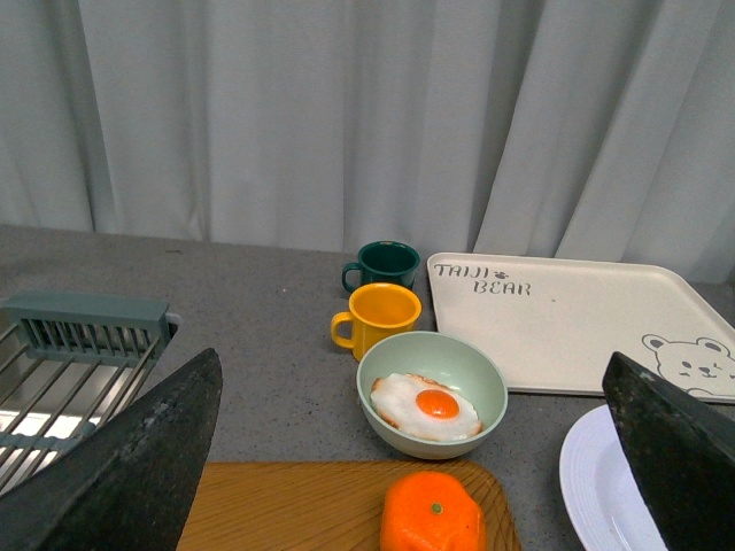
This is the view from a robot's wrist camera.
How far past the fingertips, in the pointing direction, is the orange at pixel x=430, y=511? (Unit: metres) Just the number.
0.10
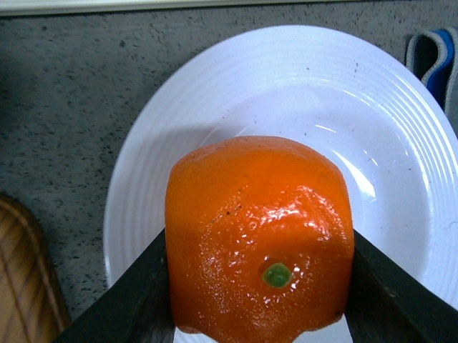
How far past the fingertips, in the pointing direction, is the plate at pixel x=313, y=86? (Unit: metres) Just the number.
0.09
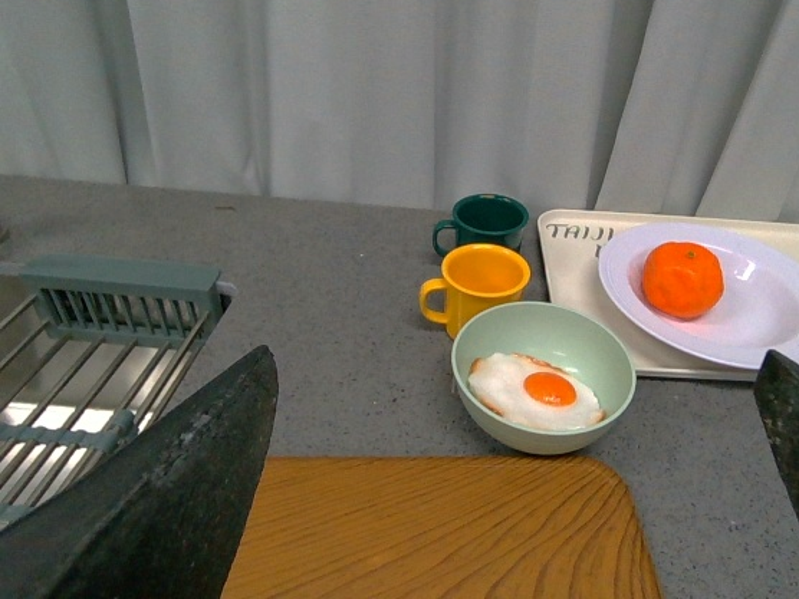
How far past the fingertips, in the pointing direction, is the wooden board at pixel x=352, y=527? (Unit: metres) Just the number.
0.14
